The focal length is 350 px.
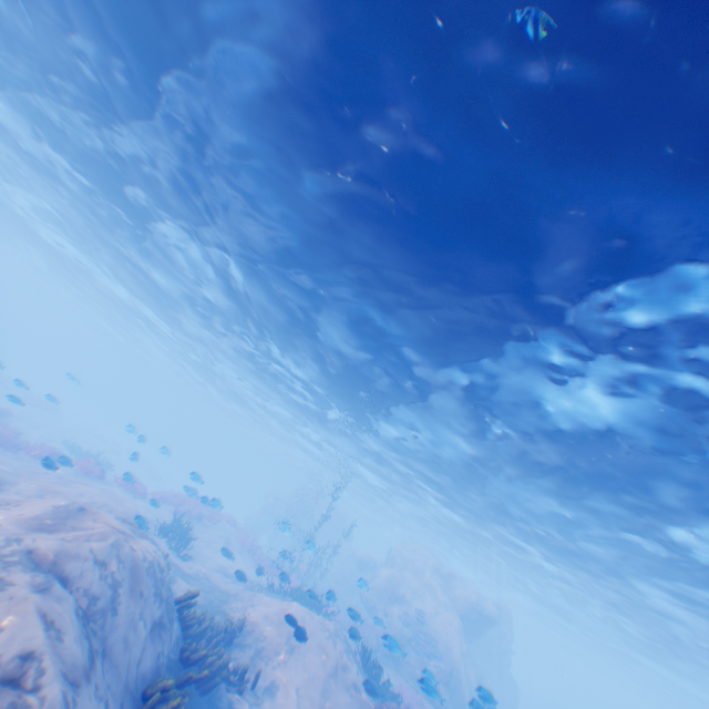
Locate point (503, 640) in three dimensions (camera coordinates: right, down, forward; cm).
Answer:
(1362, 2618, 3241)

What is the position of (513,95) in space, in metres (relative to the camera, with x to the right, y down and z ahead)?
(2.69, -4.38, 6.01)

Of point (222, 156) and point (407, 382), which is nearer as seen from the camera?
point (222, 156)

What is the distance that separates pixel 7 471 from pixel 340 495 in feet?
192

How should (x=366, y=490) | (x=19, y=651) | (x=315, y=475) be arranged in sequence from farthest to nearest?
(x=315, y=475) > (x=366, y=490) > (x=19, y=651)

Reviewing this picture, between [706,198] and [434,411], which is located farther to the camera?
[434,411]

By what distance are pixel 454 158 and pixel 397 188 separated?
1.66 meters

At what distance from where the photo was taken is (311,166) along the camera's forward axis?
9.55 m

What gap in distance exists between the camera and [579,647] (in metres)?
49.2

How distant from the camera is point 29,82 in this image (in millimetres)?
14047

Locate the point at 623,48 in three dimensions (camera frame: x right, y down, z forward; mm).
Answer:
(3739, -4263, 4934)

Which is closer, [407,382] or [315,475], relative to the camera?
[407,382]

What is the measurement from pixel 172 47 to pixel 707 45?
1092cm

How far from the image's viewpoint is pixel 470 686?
22016mm

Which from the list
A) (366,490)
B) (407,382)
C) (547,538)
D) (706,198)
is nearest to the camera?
(706,198)

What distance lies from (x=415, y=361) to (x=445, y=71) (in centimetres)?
974

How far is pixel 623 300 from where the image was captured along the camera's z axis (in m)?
7.72

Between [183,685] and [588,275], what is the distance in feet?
40.4

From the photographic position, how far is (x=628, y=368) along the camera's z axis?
354 inches

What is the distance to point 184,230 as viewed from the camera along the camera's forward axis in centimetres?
1667

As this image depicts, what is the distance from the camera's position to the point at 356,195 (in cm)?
949

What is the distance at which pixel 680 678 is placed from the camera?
3128 cm

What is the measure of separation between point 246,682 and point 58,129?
2232 cm
